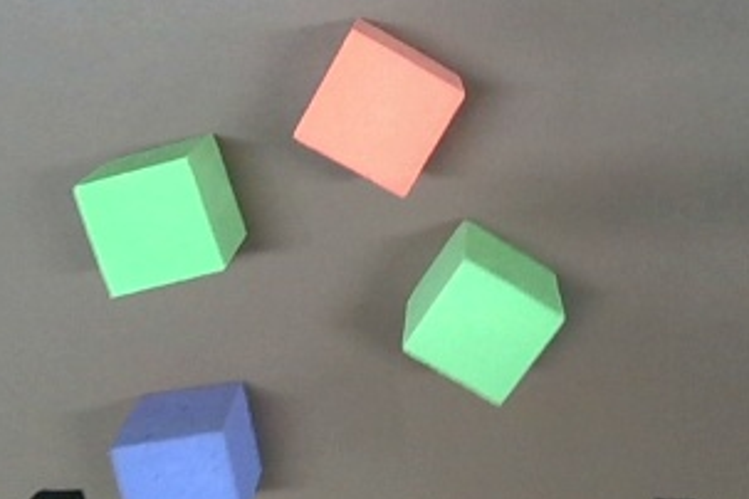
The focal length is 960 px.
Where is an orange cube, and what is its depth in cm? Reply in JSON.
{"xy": [379, 107], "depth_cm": 45.1}
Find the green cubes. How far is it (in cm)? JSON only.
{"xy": [156, 216], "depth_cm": 45.9}
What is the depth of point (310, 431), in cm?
55.8
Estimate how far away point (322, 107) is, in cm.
45.3
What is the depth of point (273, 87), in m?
0.506
